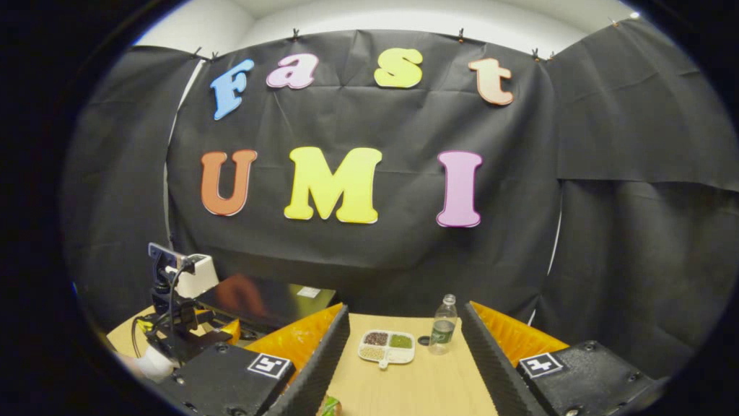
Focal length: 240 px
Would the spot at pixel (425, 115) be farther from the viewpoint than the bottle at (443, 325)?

yep

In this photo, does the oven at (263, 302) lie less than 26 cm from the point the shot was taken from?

nope

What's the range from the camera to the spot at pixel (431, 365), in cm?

about 45.5 cm

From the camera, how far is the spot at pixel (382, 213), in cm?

about 78.9 cm

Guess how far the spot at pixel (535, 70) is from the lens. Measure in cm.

about 67.2 cm

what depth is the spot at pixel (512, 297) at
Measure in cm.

about 72.5 cm

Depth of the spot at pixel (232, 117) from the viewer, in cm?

about 80.7 cm

